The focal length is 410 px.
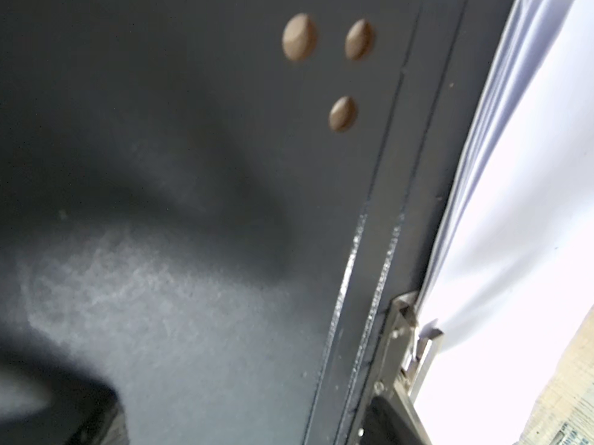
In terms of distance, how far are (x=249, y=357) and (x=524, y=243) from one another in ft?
0.390

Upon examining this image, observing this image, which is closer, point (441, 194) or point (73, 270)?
point (73, 270)

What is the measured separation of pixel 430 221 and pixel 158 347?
0.077 m

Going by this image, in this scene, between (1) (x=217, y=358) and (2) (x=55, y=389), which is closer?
(2) (x=55, y=389)

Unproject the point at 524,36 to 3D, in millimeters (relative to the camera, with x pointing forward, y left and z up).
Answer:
(108, -57, 45)

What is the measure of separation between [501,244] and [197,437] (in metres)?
0.120

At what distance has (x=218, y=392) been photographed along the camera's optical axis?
0.102 metres

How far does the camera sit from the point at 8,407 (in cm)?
6.5

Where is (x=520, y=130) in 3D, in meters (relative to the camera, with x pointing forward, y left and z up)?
(0.129, -0.066, 0.026)

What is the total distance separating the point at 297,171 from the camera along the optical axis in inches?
3.03

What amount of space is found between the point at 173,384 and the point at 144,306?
0.027m

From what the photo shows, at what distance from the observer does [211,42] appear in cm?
5.8

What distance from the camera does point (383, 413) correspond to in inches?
3.66

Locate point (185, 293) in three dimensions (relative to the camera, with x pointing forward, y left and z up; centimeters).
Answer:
(7.8, 2.2, -1.3)

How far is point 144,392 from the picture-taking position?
89 mm

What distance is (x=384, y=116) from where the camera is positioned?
3.41 inches

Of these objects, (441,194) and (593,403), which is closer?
(441,194)

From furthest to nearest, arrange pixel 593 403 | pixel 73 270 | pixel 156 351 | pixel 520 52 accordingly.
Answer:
1. pixel 593 403
2. pixel 520 52
3. pixel 156 351
4. pixel 73 270

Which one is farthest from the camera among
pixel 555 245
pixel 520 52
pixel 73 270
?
pixel 555 245

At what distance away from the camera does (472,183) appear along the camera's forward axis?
12.5 centimetres

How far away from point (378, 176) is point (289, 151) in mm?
27

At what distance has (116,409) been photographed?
8.8 centimetres

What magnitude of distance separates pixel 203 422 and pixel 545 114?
13.0cm
